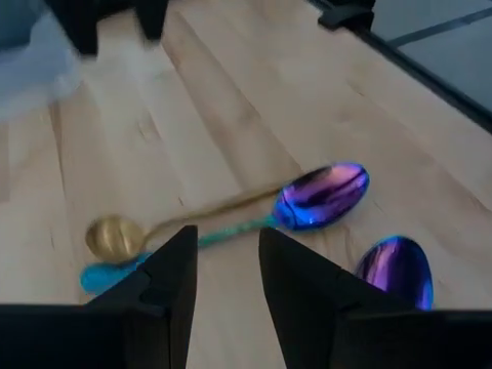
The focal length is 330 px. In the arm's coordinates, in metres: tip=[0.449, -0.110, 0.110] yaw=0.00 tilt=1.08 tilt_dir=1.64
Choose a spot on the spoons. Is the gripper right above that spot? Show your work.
Spoons: at (323, 195)
Going straight down, the gripper lands at: (249, 346)
Error right in the picture ≈ 0.057 m
Error up in the picture ≈ 0.081 m
Picture right, in the arm's axes = (cos(yaw), sin(yaw)) = (cos(0.00), sin(0.00)) = (1.000, 0.000)
Picture up, in the arm's axes = (-sin(yaw), cos(yaw)) = (0.000, 1.000)
Move = error right · picture right + error up · picture up = 0.057 · (1.000, 0.000) + 0.081 · (0.000, 1.000) = (0.057, 0.081) m
Goal = tip + move = (0.449, -0.110) + (0.057, 0.081) = (0.506, -0.029) m
Distance to move = √(0.057² + 0.081²) = 0.099 m
Lined up (within 0.02 m)? 0.099 ≥ 0.02, so no
